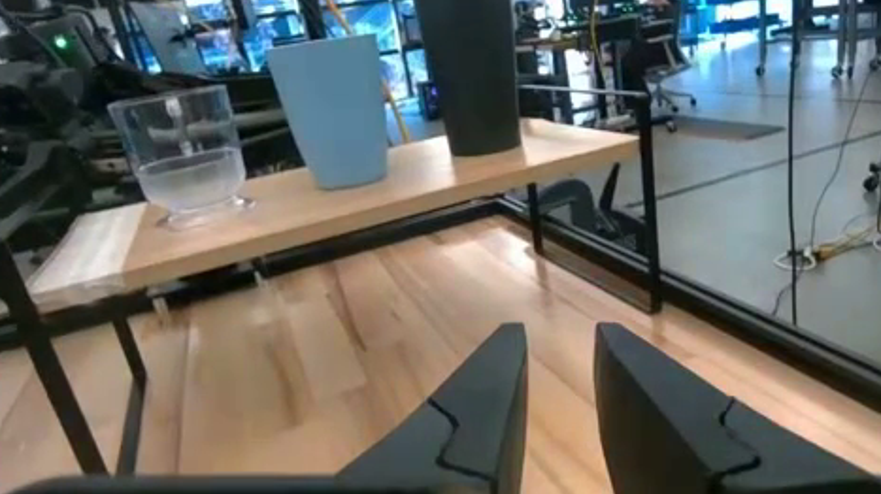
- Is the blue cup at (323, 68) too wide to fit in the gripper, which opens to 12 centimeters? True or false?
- false
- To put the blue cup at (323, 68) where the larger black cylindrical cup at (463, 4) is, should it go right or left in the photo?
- right
